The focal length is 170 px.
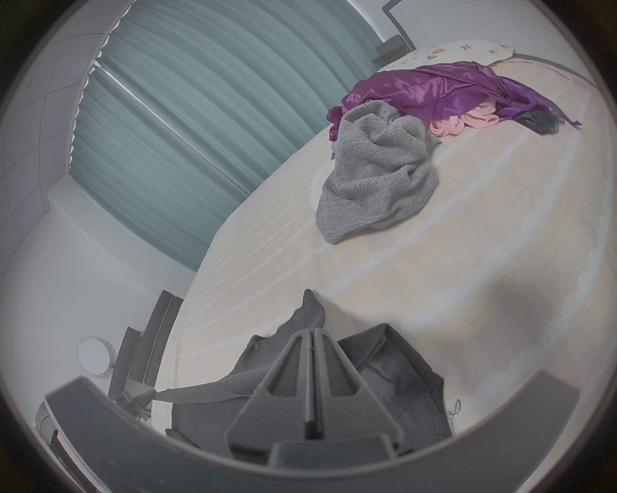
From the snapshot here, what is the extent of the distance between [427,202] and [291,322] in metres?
0.218

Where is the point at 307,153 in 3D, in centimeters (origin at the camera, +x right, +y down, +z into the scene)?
(-0.6, -42.0, 69.2)

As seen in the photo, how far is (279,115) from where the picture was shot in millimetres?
1064

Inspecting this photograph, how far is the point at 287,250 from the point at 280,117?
1.267m

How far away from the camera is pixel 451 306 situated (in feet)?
0.338

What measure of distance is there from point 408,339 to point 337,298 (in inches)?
3.48

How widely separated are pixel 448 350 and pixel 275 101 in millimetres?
1521

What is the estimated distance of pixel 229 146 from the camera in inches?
46.62

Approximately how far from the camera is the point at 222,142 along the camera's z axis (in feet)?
3.788

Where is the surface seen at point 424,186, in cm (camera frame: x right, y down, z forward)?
(13.2, -6.9, 16.0)

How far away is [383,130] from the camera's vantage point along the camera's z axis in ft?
0.530

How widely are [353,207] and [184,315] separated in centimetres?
83.4

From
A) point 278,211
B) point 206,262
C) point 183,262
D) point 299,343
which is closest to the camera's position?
point 299,343

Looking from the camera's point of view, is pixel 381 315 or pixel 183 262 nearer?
pixel 381 315

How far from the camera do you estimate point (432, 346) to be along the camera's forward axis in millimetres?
97

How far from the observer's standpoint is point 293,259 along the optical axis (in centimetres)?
28.8

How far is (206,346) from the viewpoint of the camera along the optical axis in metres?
0.323

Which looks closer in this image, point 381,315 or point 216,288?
point 381,315

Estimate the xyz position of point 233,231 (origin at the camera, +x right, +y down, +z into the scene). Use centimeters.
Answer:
(-36.6, -7.4, 77.4)

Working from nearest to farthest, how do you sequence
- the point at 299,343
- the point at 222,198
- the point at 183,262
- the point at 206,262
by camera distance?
1. the point at 299,343
2. the point at 206,262
3. the point at 222,198
4. the point at 183,262

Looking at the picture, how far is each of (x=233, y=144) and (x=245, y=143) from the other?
4.27 inches

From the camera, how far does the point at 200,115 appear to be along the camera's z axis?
0.978 meters
